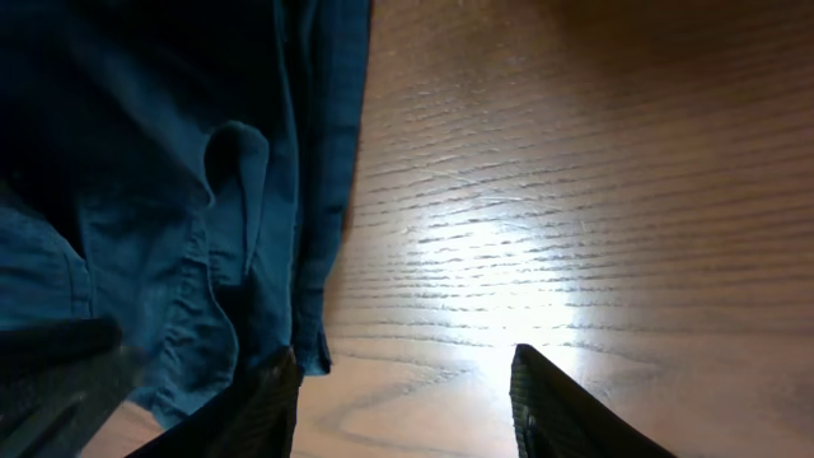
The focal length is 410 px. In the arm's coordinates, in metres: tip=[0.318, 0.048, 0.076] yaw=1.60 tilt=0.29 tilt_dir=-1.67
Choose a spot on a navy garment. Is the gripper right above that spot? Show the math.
Navy garment: at (127, 191)
Going straight down, the gripper lands at: (463, 231)
Gap right in the picture ≈ -0.168 m
Gap up in the picture ≈ 0.007 m
Picture right, in the arm's axes = (cos(yaw), sin(yaw)) = (cos(1.60), sin(1.60)) = (-0.029, 1.000)
Picture up, in the arm's axes = (-sin(yaw), cos(yaw)) = (-1.000, -0.029)
Move = gap right · picture right + gap up · picture up = -0.168 · (-0.029, 1.000) + 0.007 · (-1.000, -0.029) = (-0.002, -0.168) m
Goal = tip + move = (0.318, 0.048) + (-0.002, -0.168) = (0.316, -0.120) m
Length of the move = √((-0.002)² + (-0.168)²) = 0.168 m
Lined up (within 0.02 m)? 0.168 ≥ 0.02, so no
